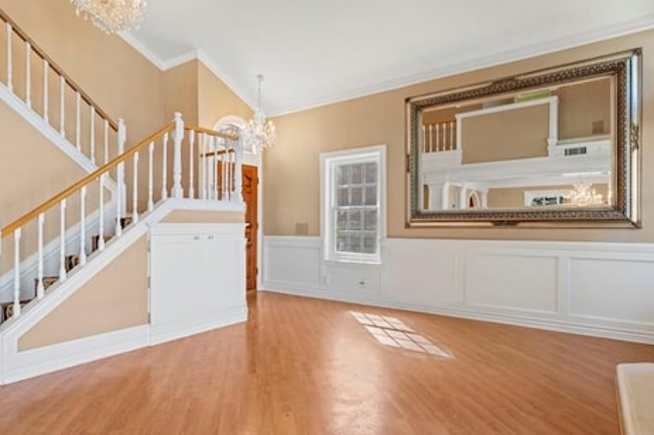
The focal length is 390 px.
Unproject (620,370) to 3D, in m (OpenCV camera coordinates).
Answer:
(2.23, 1.17, 3.09)

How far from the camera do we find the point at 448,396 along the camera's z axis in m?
2.87

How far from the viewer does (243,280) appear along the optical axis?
201 inches

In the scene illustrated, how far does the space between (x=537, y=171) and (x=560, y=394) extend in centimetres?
283

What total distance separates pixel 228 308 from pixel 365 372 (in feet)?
7.18

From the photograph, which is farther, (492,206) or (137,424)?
(492,206)

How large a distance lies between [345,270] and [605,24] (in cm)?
452

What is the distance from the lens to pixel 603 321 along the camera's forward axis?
449cm

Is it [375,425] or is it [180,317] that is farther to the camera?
[180,317]

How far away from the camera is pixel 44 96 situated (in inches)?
185

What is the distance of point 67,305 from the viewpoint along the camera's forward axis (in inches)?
133

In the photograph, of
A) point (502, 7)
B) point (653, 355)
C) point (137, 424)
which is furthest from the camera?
point (502, 7)

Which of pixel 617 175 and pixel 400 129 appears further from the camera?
pixel 400 129

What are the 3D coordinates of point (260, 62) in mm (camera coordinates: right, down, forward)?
(-1076, -2467, 6339)

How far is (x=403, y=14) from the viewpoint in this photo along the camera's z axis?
16.2 ft

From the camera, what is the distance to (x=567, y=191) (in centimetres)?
473

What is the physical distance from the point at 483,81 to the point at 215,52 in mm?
4053

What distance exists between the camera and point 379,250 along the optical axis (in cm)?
620

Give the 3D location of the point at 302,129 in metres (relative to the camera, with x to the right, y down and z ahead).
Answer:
(-0.45, -1.58, 7.13)

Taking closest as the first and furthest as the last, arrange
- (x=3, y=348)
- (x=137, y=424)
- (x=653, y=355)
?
(x=137, y=424) → (x=3, y=348) → (x=653, y=355)

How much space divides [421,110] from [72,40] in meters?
5.15

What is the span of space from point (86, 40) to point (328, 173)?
4.18 m

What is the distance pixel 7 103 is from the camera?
160 inches
